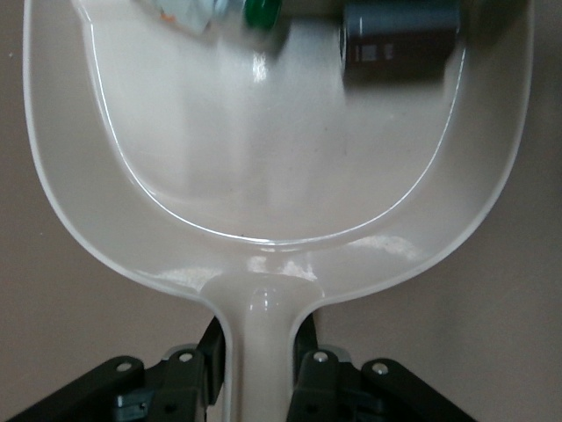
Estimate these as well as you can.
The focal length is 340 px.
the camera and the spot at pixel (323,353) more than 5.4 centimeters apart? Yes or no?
Yes
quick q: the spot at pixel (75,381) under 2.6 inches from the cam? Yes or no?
No
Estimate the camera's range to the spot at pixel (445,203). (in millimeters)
Depth: 186 millimeters.
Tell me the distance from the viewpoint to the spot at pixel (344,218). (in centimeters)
I'd estimate 20.3 centimeters.
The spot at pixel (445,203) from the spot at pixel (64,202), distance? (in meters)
About 0.196 meters, straight-line.
